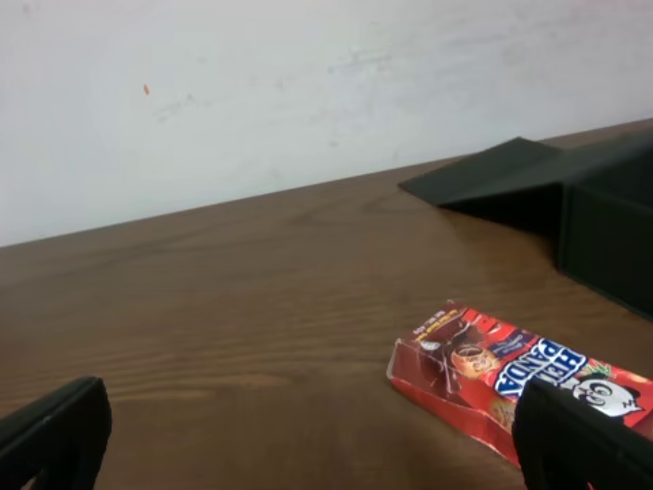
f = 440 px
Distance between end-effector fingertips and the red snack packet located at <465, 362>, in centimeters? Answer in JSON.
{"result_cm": 17.2}

